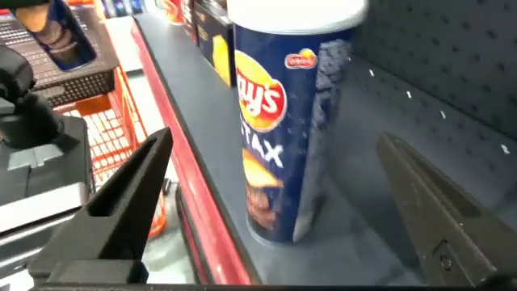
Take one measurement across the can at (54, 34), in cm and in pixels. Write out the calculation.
Actual size ~ 7.0 cm
Edges: (40, 46), (75, 17)
Apparent size = sqrt((75 - 40)**2 + (46 - 17)**2) = 45 px
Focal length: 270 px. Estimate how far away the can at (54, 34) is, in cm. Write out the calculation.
Depth = focal length * actual size / apparent size = 270 * 7.0 / 45 = 42.0 cm
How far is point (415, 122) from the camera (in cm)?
37.0
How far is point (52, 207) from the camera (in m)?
0.39
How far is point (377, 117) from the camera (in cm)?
38.3
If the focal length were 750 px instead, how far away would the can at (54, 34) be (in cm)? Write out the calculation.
Depth = focal length * actual size / apparent size = 750 * 7.0 / 45 = 116.7 cm
